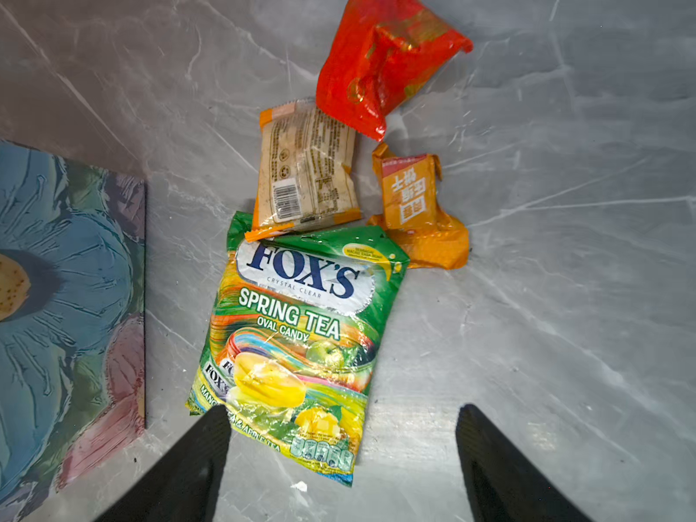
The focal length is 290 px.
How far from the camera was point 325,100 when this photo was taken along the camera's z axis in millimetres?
179

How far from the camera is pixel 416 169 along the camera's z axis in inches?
6.90

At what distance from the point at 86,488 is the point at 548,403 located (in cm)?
40.7

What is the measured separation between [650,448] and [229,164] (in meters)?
0.320

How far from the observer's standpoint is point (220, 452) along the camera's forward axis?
0.089 m

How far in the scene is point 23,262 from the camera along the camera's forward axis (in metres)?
0.162

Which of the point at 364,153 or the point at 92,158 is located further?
the point at 92,158

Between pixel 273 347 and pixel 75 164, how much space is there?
0.180m

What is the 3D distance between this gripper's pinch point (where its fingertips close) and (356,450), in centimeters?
12.5

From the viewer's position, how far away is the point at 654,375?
166 millimetres

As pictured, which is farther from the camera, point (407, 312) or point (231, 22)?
point (231, 22)

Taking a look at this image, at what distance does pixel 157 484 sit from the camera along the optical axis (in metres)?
0.064

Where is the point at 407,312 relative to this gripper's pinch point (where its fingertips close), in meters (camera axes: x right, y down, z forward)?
(0.043, -0.015, 0.105)

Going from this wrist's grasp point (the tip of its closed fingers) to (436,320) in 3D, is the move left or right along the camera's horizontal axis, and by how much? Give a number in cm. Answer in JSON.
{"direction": "right", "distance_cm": 6.1}

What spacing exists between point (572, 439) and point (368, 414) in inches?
4.80

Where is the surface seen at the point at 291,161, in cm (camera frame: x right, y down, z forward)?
(-3.6, -6.0, 18.7)

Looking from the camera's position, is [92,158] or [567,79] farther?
[92,158]

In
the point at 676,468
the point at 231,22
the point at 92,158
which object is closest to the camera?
the point at 676,468

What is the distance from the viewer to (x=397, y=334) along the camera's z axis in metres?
0.203

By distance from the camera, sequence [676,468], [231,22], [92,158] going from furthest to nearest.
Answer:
[92,158] → [231,22] → [676,468]

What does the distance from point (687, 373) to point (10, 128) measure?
59.1 centimetres

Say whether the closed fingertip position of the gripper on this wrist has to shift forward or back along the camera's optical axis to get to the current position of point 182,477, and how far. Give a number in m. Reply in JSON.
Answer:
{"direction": "back", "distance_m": 0.027}

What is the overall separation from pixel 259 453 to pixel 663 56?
35.3 centimetres

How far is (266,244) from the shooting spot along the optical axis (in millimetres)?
201

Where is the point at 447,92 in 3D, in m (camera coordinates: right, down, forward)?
(0.065, -0.103, 0.190)

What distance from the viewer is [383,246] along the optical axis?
0.601ft

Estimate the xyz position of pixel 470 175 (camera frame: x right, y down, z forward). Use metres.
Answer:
(0.078, -0.052, 0.187)
